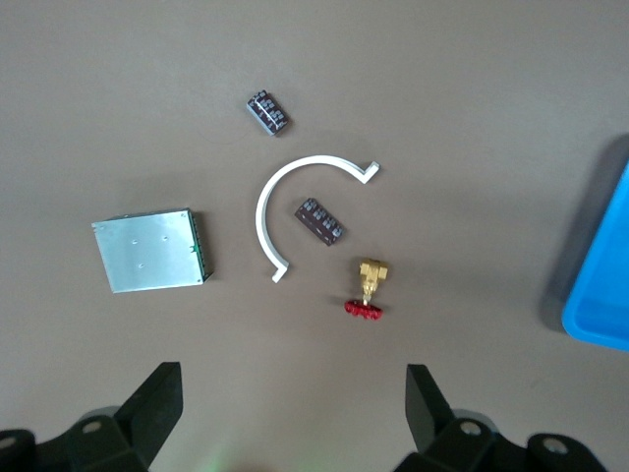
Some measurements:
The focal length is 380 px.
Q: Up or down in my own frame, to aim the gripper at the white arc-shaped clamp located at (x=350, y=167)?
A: Shift up.
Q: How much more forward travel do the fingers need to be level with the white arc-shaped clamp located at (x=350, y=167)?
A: 30.4 cm ahead.
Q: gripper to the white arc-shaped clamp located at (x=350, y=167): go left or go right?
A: Going by the photo, right.
